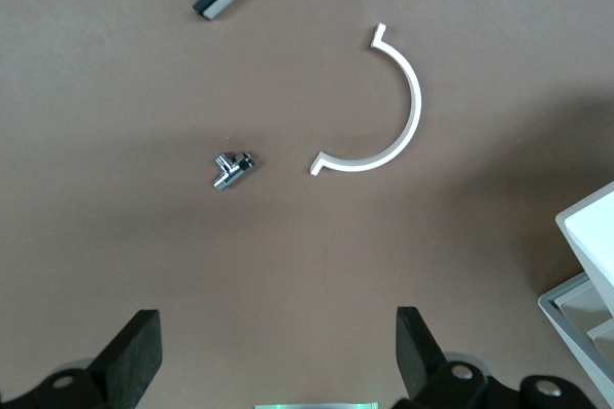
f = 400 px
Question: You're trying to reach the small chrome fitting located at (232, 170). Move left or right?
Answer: left

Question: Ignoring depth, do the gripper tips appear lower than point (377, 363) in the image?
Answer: no

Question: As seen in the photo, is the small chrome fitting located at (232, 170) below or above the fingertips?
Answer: above

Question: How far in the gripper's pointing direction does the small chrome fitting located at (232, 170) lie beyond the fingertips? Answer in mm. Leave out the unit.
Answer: 340

